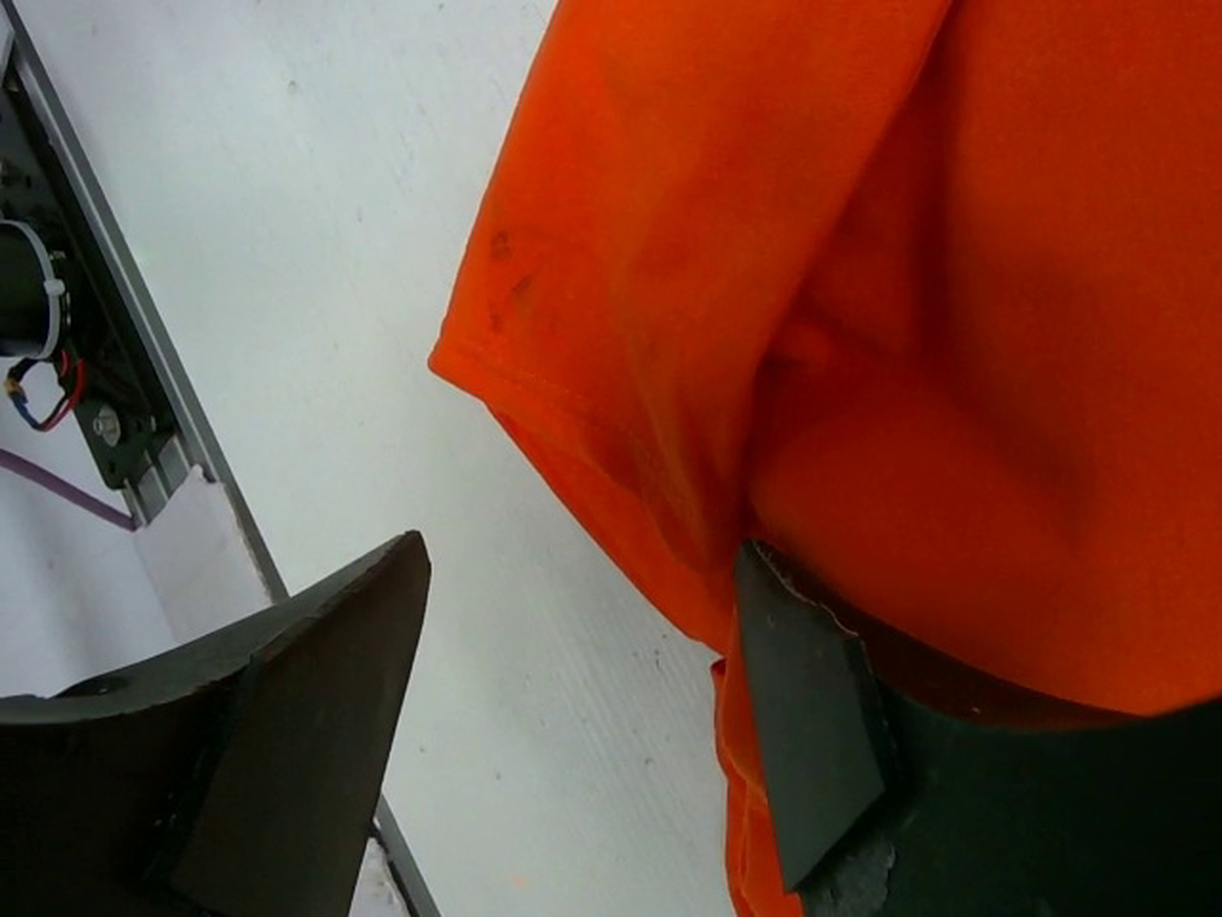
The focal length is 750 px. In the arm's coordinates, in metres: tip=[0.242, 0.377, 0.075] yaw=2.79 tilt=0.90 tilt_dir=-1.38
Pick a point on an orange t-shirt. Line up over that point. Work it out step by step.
Orange t-shirt: pixel (846, 281)
Going straight down, the gripper lands at: (657, 524)
Gap right in the picture ≈ 0.046 m
Gap up in the picture ≈ 0.051 m
Picture right, in the arm's axes = (cos(yaw), sin(yaw)) = (cos(2.79), sin(2.79)) = (-0.939, 0.344)
Picture up, in the arm's axes = (-sin(yaw), cos(yaw)) = (-0.344, -0.939)
Move = gap right · picture right + gap up · picture up = 0.046 · (-0.939, 0.344) + 0.051 · (-0.344, -0.939) = (-0.061, -0.032) m
Goal = tip + move = (0.242, 0.377) + (-0.061, -0.032) = (0.181, 0.345) m
Distance to move = √((-0.061)² + (-0.032)²) = 0.069 m
Already lined up (within 0.02 m)? 0.069 ≥ 0.02, so no
